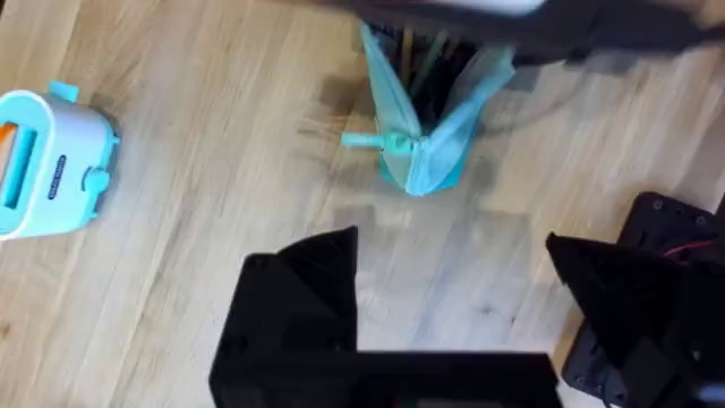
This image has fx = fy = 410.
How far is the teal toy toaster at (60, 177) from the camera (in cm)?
41.5
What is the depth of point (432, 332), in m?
0.421
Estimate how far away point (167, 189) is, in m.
0.445
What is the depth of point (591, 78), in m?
0.394
